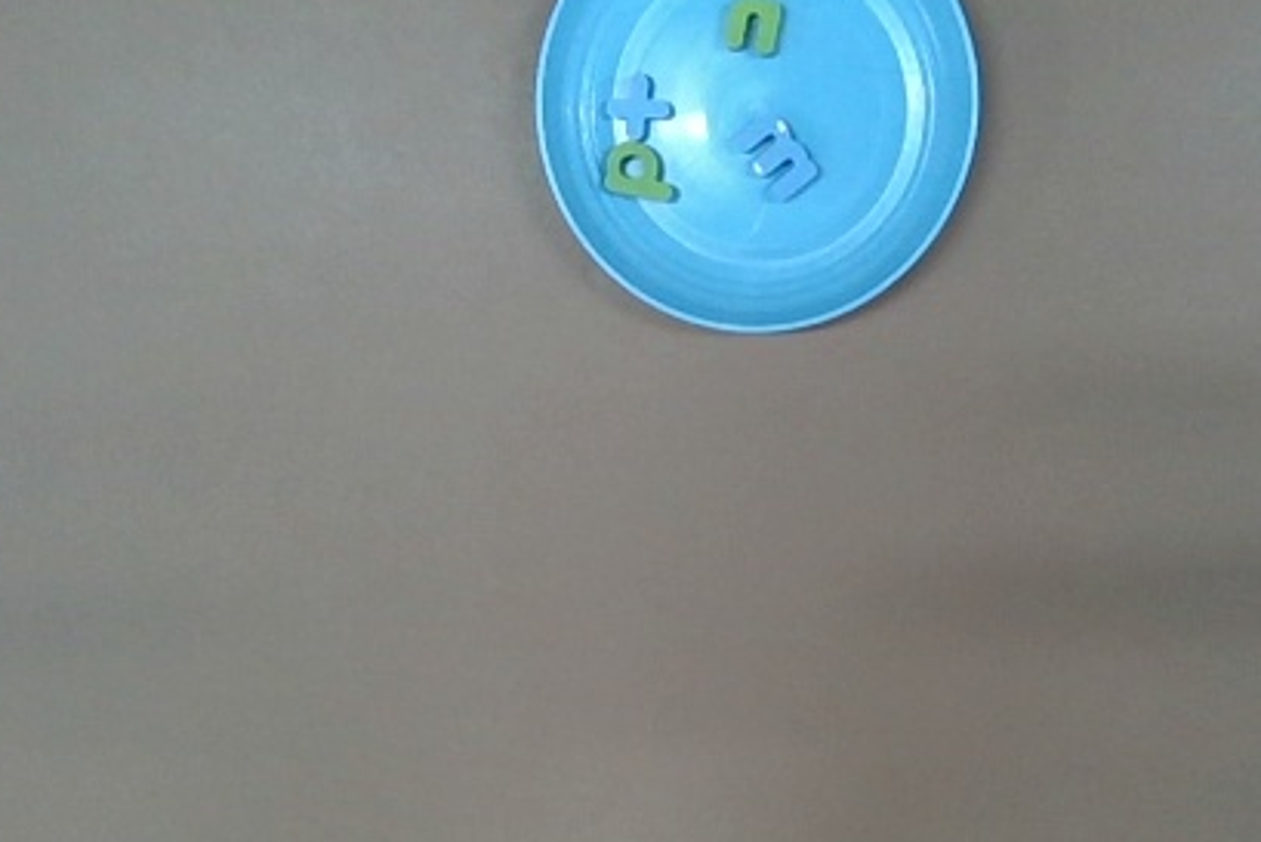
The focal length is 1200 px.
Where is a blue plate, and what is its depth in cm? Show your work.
Position in the image: (759, 100)
Opposite edges: (559, 0), (956, 199)
Apparent size = √((956 - 559)² + (199 - 0)²) = 444 px
Physical size ≈ 20.0 cm
Distance = focal length × physical size / apparent size = 1200 × 20.0 / 444 = 54.1 cm
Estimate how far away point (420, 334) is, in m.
0.591
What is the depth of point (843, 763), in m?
0.630
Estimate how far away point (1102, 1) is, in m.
0.540
